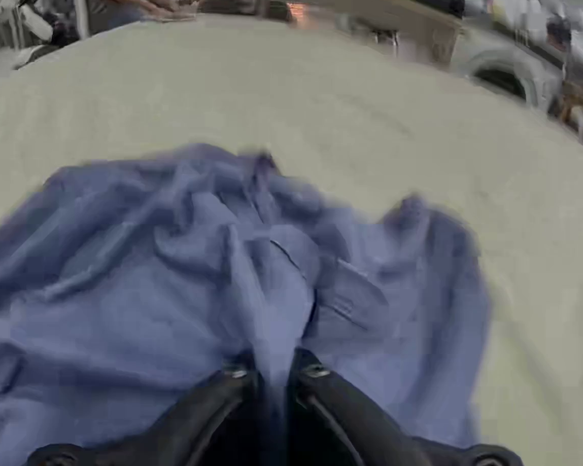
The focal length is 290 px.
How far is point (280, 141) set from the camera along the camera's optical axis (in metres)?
0.19

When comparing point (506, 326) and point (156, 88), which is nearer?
point (506, 326)

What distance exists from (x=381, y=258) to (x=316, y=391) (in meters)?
0.08

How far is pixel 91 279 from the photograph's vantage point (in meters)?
0.11

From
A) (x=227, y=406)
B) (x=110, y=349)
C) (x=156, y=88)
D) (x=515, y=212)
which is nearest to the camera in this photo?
(x=227, y=406)

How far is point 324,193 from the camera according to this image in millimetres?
164

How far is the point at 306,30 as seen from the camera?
463 mm

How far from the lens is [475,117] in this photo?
0.934 feet

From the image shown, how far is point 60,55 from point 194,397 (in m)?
0.64

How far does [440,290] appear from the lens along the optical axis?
0.14 meters

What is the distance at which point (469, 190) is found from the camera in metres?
0.18

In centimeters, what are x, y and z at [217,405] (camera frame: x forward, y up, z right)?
(6.8, -4.8, -1.9)

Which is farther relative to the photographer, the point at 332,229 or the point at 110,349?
the point at 332,229

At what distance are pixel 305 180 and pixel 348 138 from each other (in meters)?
0.06

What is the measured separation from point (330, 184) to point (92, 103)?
249 mm

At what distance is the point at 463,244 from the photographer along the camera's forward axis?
0.15 m

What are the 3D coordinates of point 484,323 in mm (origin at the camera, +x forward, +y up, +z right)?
(122, -46, 98)

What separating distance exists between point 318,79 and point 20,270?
307 millimetres

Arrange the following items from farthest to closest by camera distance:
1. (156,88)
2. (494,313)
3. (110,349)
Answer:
(156,88) → (494,313) → (110,349)

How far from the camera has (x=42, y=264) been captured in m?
0.11

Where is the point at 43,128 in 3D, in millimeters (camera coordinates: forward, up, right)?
(195, 100, -235)

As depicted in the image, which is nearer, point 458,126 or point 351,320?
point 351,320

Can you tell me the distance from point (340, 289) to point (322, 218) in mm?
39
